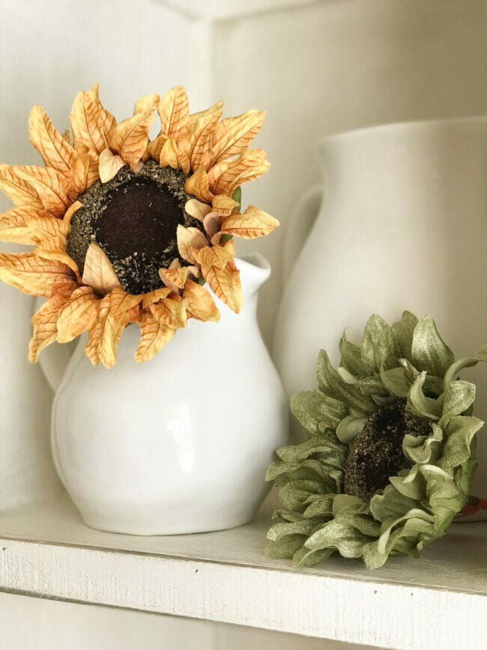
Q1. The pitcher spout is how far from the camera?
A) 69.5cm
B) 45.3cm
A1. A

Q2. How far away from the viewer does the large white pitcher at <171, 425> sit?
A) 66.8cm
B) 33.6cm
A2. A

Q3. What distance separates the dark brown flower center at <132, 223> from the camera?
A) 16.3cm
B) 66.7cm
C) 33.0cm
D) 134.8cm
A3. B

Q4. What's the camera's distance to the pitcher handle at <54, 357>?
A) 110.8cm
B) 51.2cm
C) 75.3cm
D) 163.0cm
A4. C

